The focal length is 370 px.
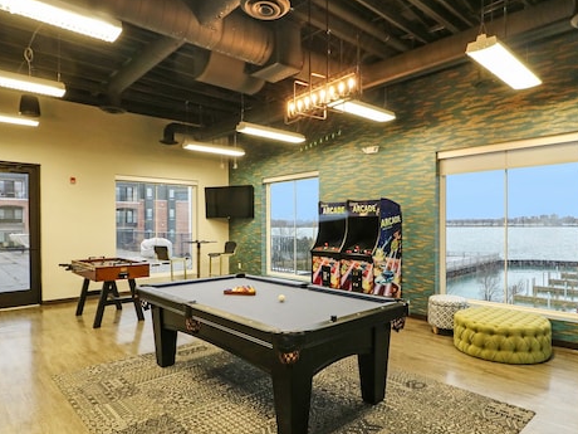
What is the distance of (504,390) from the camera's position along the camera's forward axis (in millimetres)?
3106

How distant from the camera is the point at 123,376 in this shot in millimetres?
3642

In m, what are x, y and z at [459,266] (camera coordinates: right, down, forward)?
(2.55, 0.74, 5.39)

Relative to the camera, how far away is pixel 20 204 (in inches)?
274

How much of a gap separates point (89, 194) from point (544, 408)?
311 inches

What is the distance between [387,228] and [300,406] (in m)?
3.55

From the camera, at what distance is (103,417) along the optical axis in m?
2.88

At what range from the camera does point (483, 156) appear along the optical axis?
16.4ft

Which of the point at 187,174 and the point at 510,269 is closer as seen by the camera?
the point at 510,269

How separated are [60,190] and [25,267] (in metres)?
1.49

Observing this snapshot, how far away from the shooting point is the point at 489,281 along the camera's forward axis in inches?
200

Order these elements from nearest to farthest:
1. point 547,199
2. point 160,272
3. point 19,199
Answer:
point 547,199 < point 19,199 < point 160,272

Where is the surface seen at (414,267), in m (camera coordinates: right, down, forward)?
(1.92, 0.77, 5.55)

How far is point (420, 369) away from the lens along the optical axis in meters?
3.65

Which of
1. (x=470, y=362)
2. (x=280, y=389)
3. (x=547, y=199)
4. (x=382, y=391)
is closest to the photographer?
(x=280, y=389)

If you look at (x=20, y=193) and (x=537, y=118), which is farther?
(x=20, y=193)

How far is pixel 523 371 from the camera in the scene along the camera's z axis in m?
3.50

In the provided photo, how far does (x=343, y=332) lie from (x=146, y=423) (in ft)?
5.28

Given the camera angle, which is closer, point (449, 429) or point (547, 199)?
point (449, 429)

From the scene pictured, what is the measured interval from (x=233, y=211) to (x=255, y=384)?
19.9ft

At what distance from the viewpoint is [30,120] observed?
593 cm

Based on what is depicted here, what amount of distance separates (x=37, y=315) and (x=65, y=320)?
74cm

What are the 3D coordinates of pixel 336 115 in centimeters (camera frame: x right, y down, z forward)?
(89, -187, 693)
